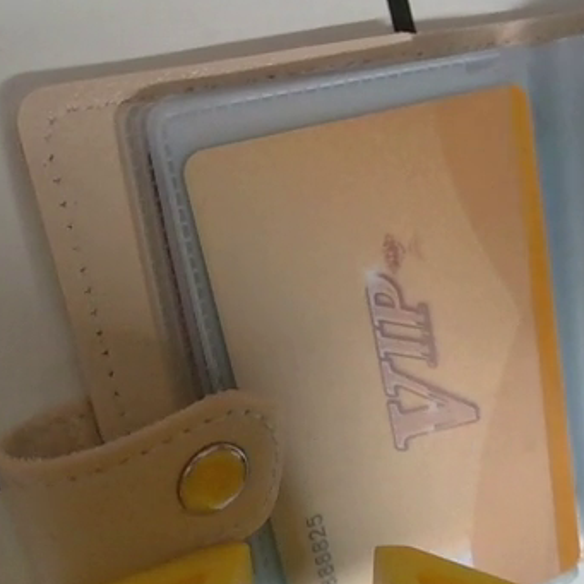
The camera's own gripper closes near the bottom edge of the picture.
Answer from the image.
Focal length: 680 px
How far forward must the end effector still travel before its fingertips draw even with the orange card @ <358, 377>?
2 centimetres.
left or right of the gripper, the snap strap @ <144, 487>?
Left.
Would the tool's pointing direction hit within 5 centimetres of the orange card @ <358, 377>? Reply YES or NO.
YES.
